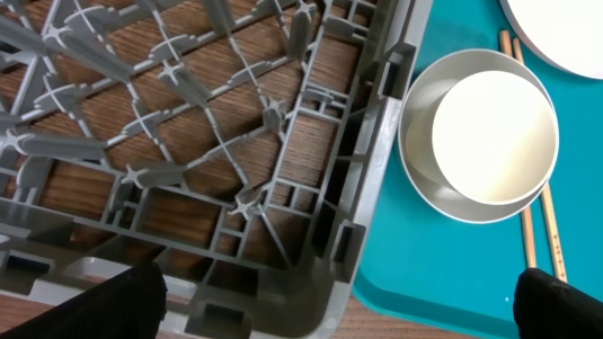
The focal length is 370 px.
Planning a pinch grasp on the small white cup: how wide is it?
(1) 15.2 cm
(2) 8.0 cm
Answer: 2
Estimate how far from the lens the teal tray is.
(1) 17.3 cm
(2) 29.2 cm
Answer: 2
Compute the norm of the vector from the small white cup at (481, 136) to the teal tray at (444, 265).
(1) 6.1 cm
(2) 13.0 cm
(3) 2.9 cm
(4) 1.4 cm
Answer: 2
